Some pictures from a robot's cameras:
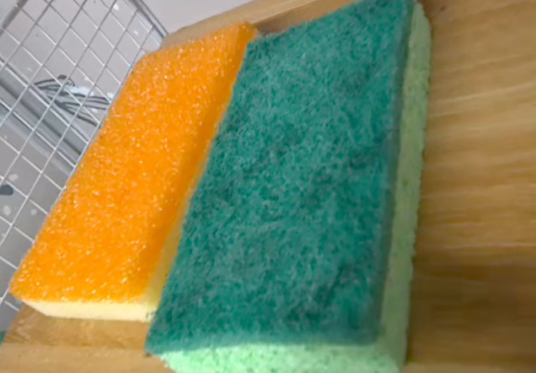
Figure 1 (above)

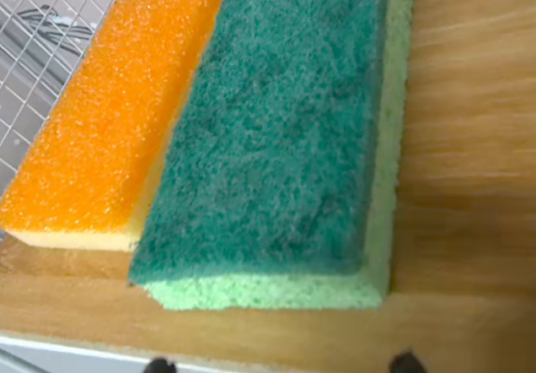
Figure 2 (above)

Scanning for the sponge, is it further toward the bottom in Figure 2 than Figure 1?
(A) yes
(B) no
B
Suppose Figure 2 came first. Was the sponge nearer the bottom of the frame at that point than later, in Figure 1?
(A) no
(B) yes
A
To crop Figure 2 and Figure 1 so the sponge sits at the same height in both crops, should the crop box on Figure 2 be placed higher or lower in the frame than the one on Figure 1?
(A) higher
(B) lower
A
